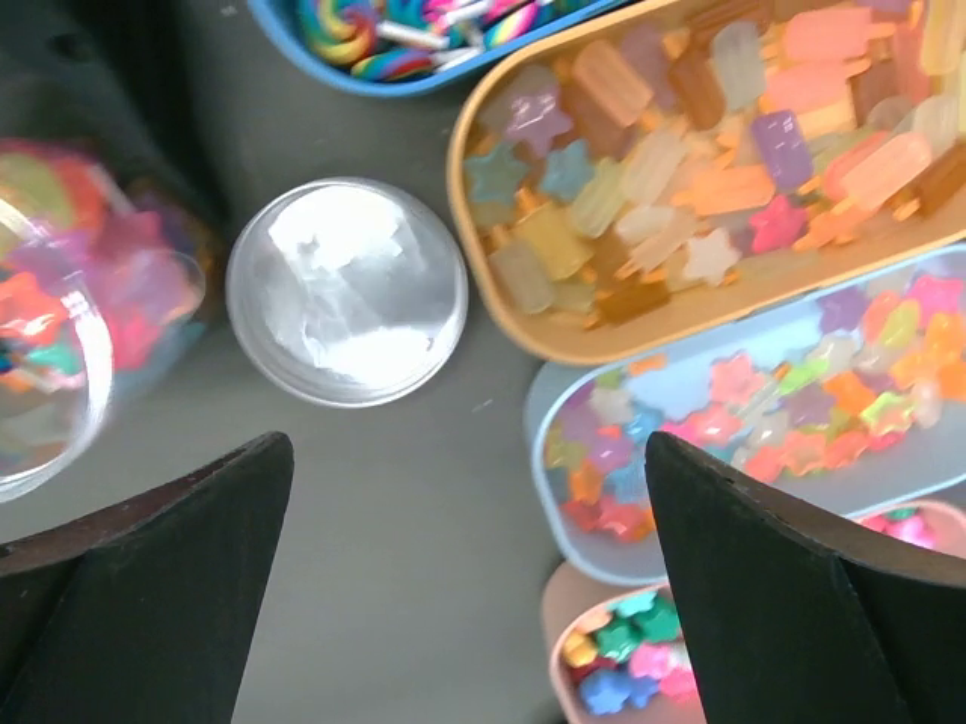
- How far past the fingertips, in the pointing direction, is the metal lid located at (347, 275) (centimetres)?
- 9.3 centimeters along the approach axis.
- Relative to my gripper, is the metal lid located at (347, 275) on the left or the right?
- Going by the photo, left.
